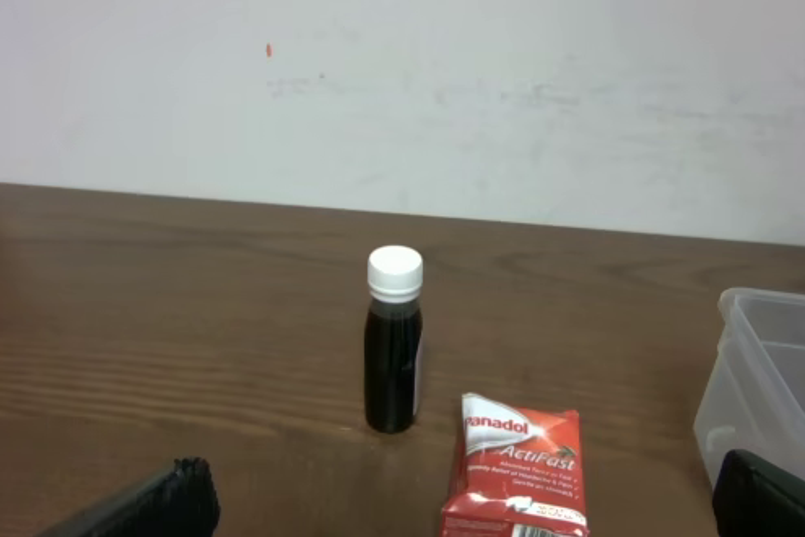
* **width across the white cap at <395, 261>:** 3 cm
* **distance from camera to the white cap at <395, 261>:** 28 cm
